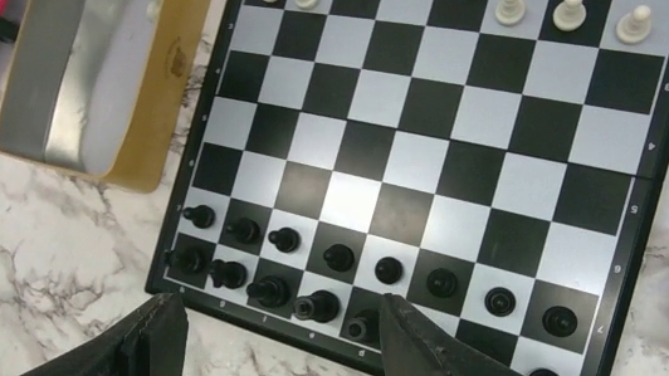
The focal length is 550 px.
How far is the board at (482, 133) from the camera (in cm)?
33.0
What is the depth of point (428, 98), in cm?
31.9
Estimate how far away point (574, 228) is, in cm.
28.6
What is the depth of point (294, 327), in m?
0.334
